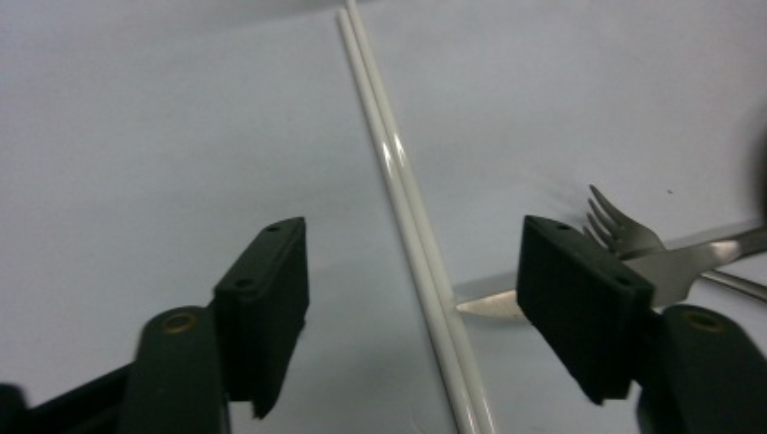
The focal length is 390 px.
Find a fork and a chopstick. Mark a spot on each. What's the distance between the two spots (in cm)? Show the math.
Fork: at (626, 237), depth: about 16.3 cm
Chopstick: at (467, 395), depth: about 14.5 cm
Difference in the image plane: about 9.1 cm
Depth difference = 16.3 - 14.5 = 1.8 cm
Distance = sqrt(difference in the image plane^2 + depth difference^2) = sqrt(9.1^2 + 1.8^2) = 9.3 cm
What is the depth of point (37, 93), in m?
0.134
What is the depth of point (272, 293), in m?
0.072
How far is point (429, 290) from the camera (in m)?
0.148
